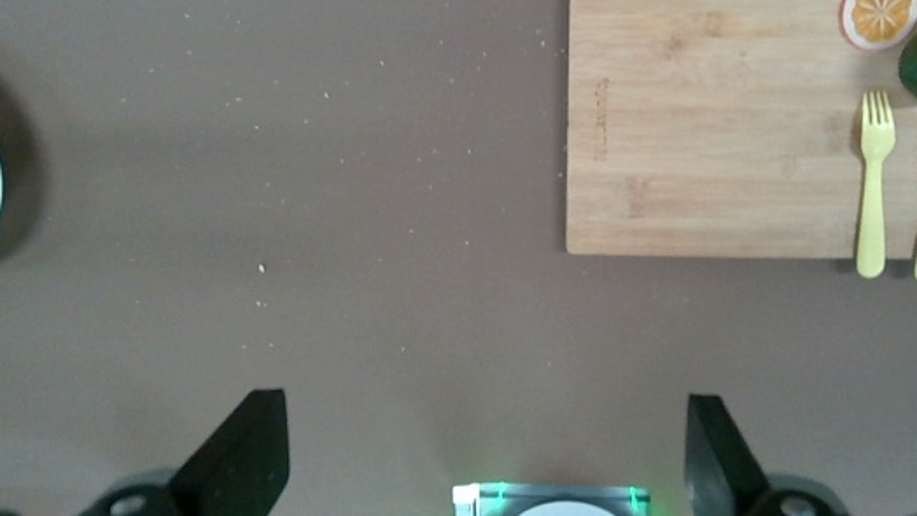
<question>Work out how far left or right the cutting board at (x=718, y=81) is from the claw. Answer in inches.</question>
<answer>6 in right, roughly.</answer>
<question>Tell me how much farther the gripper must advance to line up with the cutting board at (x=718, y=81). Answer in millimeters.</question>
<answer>372 mm more.</answer>
